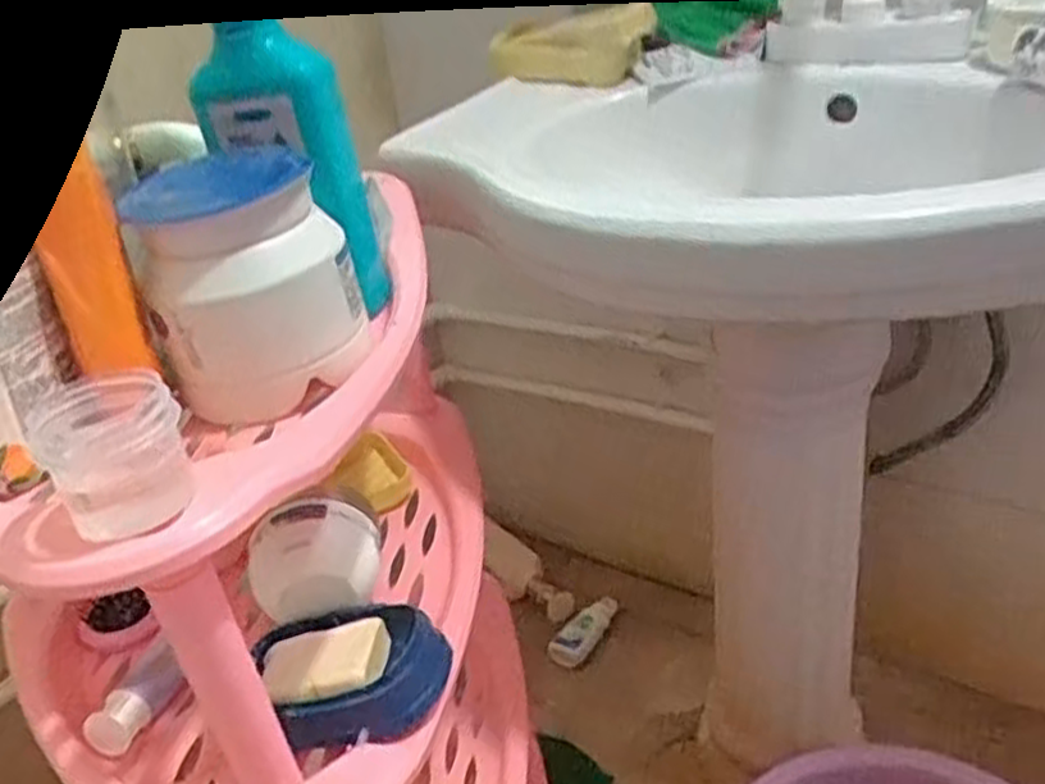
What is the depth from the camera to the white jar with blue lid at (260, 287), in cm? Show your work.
Edges: (208, 153), (288, 415)
Real size across the view ≈ 14.7 cm
Size in pixels = √((288 - 208)² + (415 - 153)²) = 274 px
Focal length ≈ 930 px
Distance = focal length · real size / size in pixels = 930 · 14.7 / 274 = 49.9 cm
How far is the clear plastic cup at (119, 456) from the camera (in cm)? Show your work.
Edges: (93, 379), (120, 541)
Real size across the view ≈ 6.4 cm
Size in pixels = √((120 - 93)² + (541 - 379)²) = 164 px
Distance = focal length · real size / size in pixels = 930 · 6.4 / 164 = 36.3 cm
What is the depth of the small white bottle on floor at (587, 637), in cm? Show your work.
Edges: (609, 596), (558, 665)
Real size across the view ≈ 11.3 cm
Size in pixels = √((609 - 558)² + (665 - 596)²) = 86 px
Distance = focal length · real size / size in pixels = 930 · 11.3 / 86 = 122.2 cm
